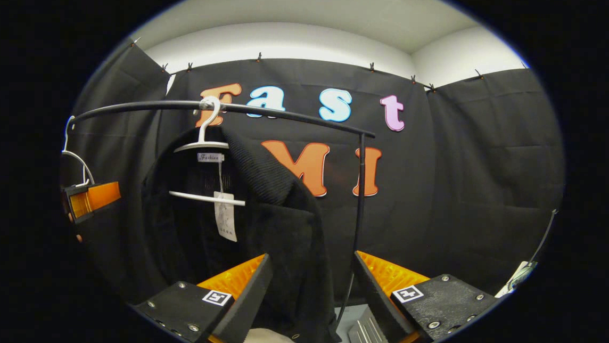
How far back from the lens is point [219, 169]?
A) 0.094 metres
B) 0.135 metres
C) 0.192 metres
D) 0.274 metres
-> D
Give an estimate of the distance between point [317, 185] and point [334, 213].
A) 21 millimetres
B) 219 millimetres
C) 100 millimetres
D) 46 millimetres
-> B
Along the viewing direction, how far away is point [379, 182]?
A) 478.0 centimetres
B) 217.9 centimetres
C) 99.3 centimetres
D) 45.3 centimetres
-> C
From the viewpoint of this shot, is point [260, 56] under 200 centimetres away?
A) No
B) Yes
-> B
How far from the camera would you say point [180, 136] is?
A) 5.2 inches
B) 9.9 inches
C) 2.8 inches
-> B
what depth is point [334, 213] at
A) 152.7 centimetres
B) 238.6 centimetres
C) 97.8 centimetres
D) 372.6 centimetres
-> C
